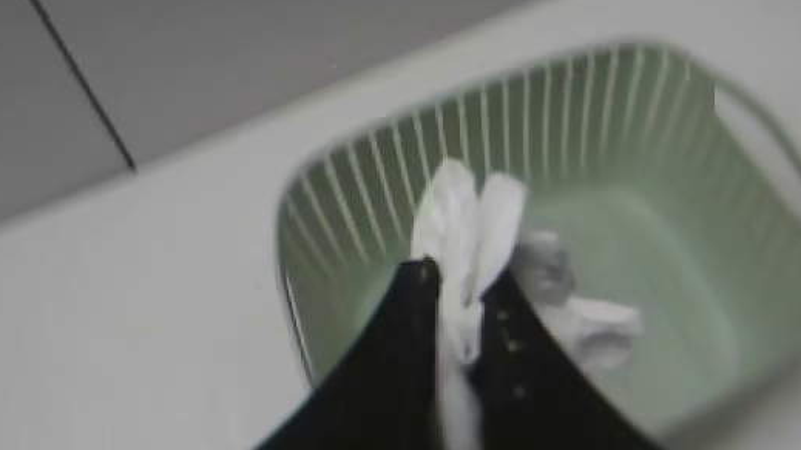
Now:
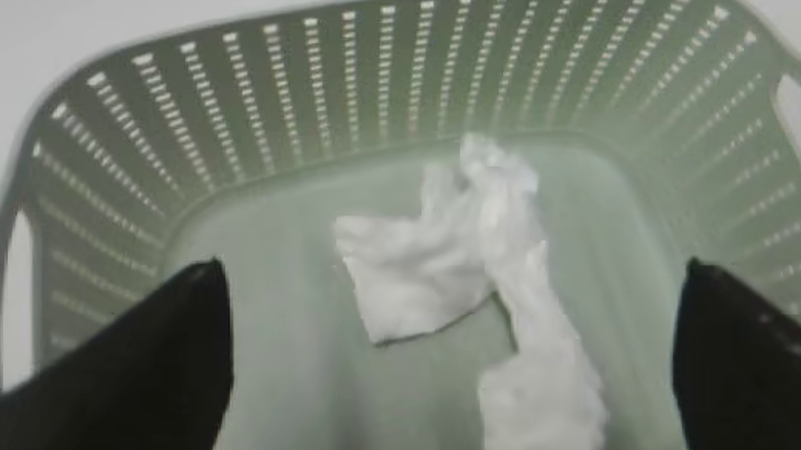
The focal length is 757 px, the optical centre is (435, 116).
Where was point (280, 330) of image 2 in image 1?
out of view
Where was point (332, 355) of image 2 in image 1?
out of view
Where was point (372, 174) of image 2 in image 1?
hidden
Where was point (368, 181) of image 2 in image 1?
hidden
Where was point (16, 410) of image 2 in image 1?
on the gripper
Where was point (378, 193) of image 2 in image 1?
hidden
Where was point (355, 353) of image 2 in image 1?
out of view
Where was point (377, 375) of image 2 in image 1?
out of view
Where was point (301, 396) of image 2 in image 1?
out of view
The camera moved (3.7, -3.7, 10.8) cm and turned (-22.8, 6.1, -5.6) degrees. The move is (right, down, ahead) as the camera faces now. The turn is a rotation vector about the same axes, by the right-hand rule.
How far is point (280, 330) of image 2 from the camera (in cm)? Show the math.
Match in image 1: out of view, so can't triangulate
Estimated depth ≈ 29.6 cm
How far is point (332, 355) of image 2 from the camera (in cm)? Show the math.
Match in image 1: out of view, so can't triangulate
Estimated depth ≈ 29.3 cm
